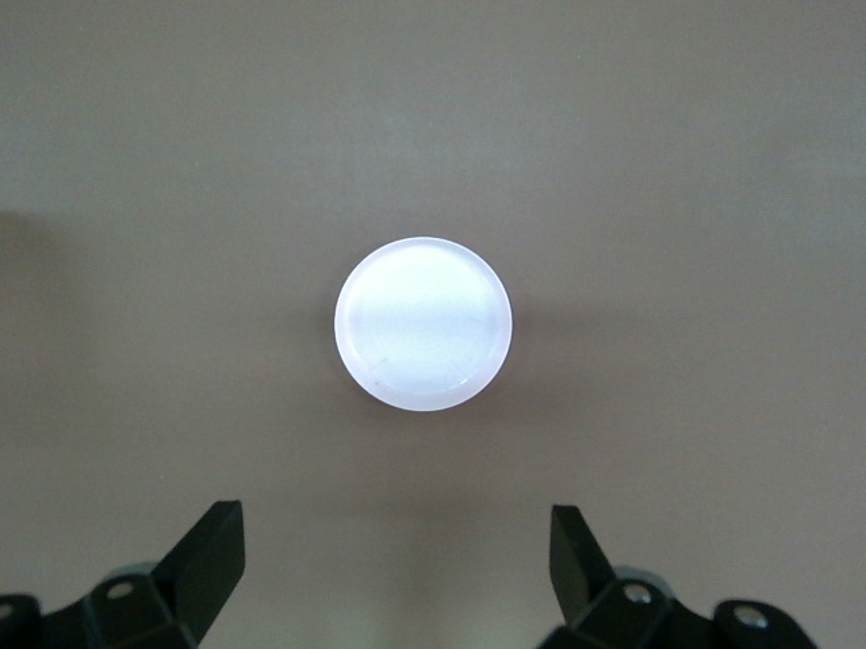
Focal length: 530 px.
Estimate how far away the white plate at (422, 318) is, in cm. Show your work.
Actual span ≈ 18.3 cm
Edges: (334, 323), (510, 323)
Span in pixels = 510 − 334 = 176 px
Depth = focal length × actual span / span in pixels = 530 × 18.3 / 176 = 55.1 cm
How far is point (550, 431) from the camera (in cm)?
58.4
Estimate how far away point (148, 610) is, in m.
0.102
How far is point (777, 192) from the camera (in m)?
0.538
